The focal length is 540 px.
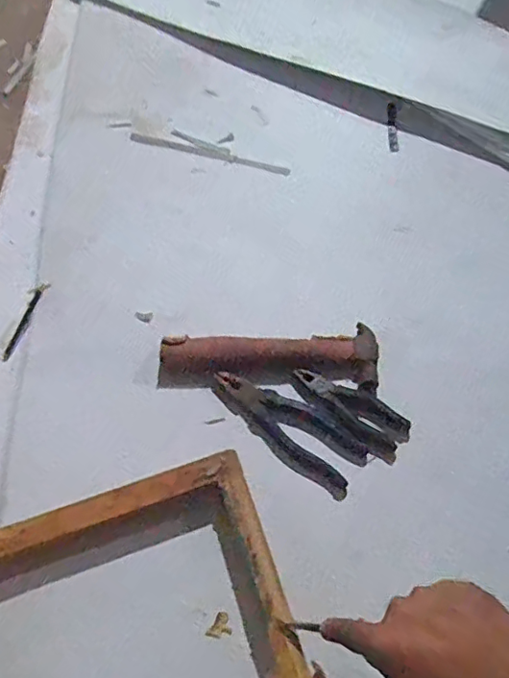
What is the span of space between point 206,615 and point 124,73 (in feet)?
2.675

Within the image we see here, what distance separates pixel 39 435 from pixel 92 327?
0.490ft

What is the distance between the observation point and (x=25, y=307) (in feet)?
2.351

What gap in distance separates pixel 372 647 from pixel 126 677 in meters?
0.264

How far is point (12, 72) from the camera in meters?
1.014

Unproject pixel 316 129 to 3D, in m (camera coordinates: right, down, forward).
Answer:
(0.096, -0.324, 0.832)

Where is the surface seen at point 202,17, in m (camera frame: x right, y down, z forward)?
(-0.098, -0.599, 1.005)

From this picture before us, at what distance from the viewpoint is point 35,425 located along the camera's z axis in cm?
64.4

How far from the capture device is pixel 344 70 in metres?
1.018

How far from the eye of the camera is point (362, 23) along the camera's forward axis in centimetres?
95.1

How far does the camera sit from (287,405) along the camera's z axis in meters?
0.625

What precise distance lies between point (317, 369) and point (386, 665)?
1.043 ft

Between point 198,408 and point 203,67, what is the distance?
1.902ft

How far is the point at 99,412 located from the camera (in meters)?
0.648

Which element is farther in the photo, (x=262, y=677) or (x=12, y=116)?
(x=12, y=116)

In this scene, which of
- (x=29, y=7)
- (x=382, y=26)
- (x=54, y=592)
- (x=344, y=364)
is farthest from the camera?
(x=29, y=7)

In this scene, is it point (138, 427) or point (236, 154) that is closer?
point (138, 427)

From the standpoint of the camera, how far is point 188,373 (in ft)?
2.101

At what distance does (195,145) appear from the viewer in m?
0.841

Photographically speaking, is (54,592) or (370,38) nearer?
(54,592)

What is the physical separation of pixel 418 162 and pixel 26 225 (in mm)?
577

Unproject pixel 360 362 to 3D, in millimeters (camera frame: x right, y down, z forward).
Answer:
(125, 28, 636)

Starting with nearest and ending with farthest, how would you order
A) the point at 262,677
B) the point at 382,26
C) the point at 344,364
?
the point at 262,677 < the point at 344,364 < the point at 382,26
